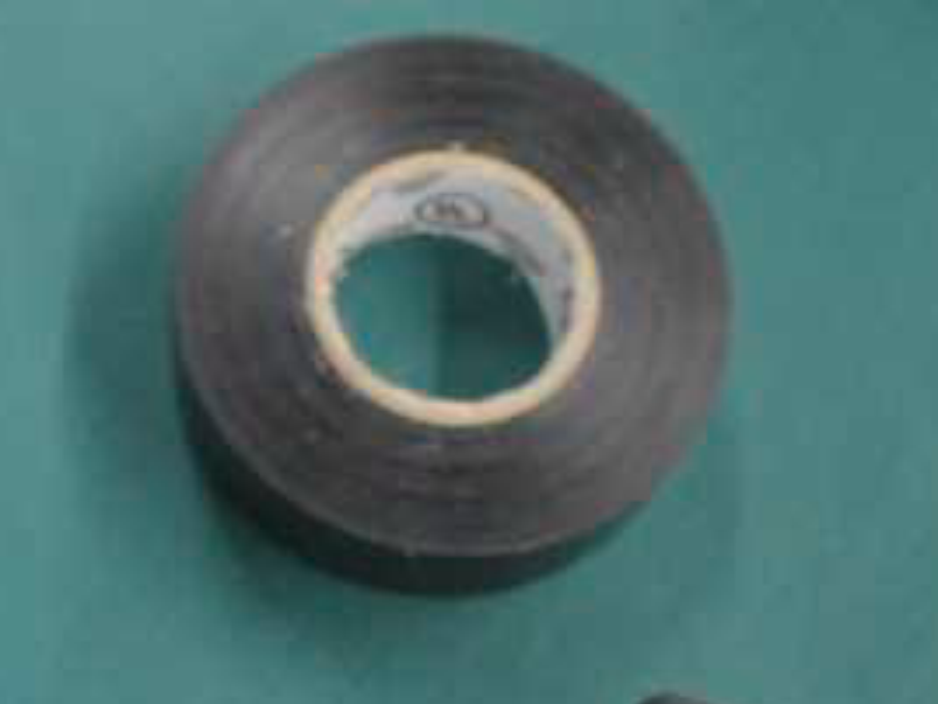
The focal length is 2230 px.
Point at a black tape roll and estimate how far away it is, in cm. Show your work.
Pixel: (481, 141)
Edge pixels: (176, 315), (726, 315)
Size in the image = 726 - 176 = 550 px
Physical size ≈ 6.9 cm
Depth = focal length × physical size / size in the image = 2230 × 6.9 / 550 = 28.0 cm
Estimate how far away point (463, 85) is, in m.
0.284
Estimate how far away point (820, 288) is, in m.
0.299
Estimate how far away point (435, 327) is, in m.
0.294
